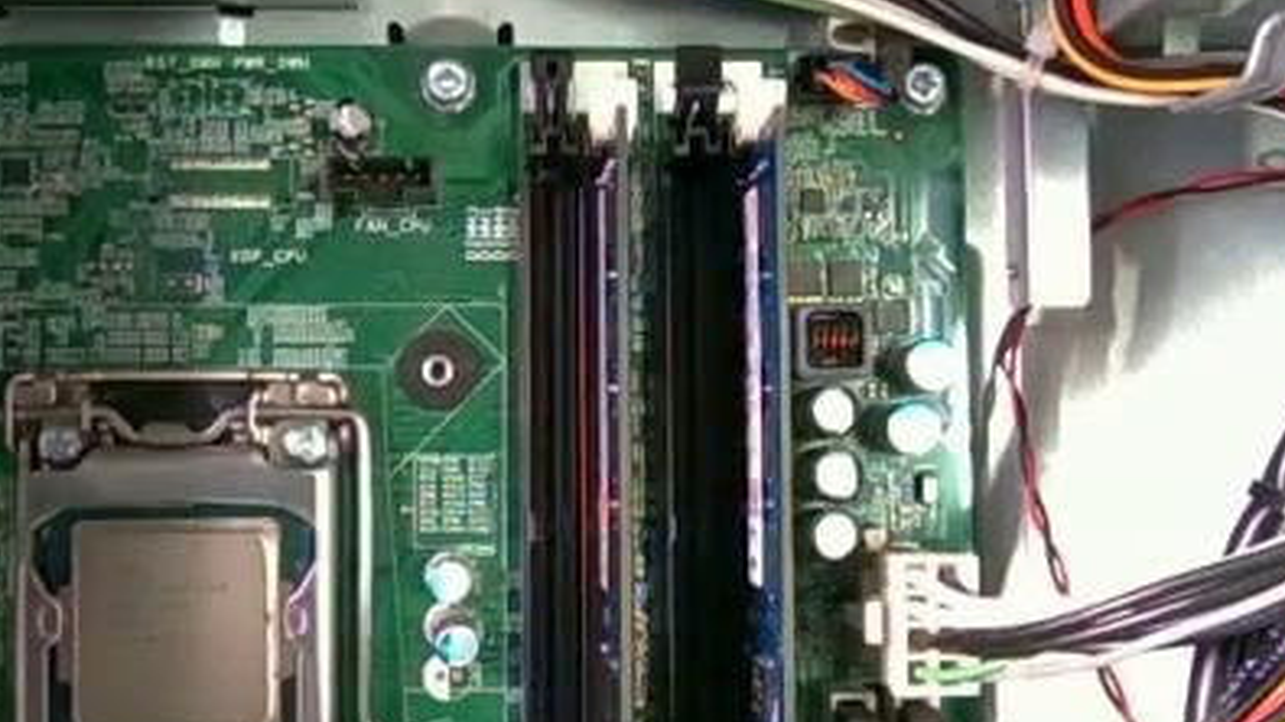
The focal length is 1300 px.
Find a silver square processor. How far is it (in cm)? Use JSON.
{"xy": [177, 600], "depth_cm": 18.5}
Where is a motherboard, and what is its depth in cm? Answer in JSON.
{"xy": [135, 518], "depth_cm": 18.6}
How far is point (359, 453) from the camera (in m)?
0.19
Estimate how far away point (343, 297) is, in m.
0.19
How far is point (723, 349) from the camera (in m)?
0.18
